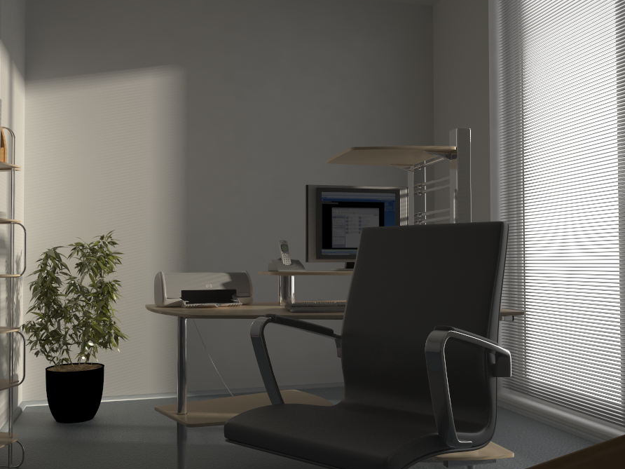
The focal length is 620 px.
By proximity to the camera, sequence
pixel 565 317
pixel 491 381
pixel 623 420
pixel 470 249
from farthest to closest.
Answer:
pixel 565 317 → pixel 623 420 → pixel 470 249 → pixel 491 381

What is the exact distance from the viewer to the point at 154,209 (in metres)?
4.35

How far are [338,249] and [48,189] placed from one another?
224cm

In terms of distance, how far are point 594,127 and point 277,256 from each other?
89.3 inches

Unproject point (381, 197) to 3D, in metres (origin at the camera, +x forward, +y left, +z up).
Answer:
(3.07, -0.34, 0.18)

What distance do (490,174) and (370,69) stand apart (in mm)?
1330

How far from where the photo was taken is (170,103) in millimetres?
4411

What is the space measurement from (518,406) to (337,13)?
3120 mm

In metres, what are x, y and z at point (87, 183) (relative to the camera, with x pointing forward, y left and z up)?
(4.23, 1.53, 0.35)

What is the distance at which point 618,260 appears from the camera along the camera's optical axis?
3.33 m

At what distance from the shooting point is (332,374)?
183 inches

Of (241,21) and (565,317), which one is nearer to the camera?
(565,317)

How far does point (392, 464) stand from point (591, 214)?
274 cm

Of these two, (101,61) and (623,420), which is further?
(101,61)

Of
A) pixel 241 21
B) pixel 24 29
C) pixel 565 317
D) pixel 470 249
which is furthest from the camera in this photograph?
pixel 241 21

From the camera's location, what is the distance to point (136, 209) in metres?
4.31

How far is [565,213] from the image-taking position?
3.73m

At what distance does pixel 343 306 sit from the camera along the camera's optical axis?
2539mm

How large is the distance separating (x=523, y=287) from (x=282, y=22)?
102 inches

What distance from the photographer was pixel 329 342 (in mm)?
4662

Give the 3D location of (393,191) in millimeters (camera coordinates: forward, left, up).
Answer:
(3078, -400, 214)

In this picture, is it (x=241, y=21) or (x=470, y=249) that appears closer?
(x=470, y=249)

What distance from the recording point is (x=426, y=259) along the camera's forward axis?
184cm
